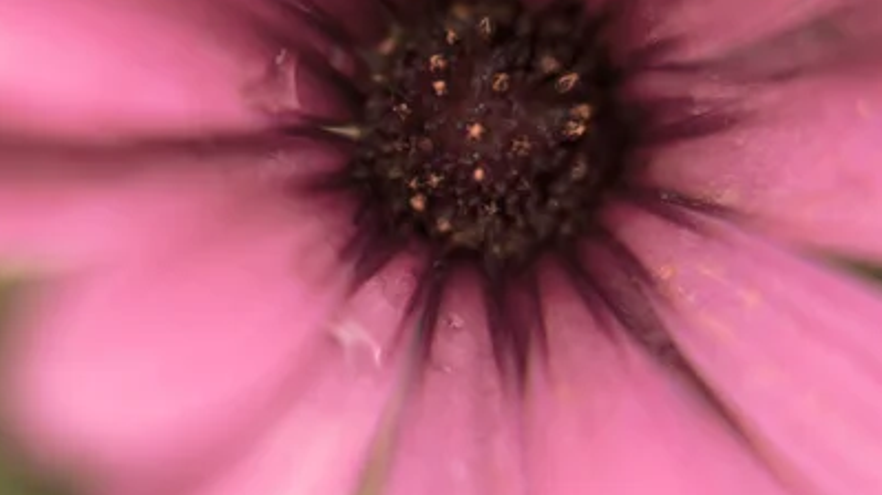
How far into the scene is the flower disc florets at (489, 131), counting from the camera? 10.6 cm
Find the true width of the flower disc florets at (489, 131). 1.2 cm
